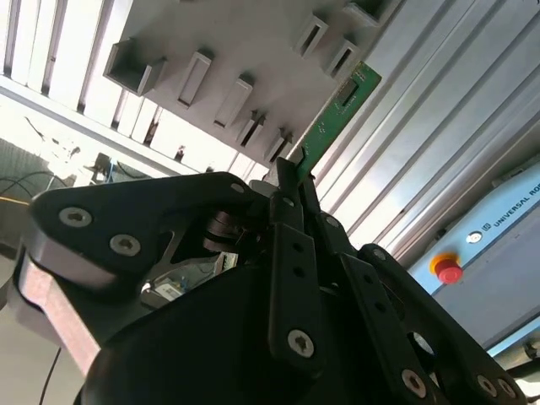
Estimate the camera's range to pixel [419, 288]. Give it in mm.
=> Approx. 113 millimetres
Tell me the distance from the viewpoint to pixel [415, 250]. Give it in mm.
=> Approx. 455 millimetres
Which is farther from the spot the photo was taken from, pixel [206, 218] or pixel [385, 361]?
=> Pixel [206, 218]
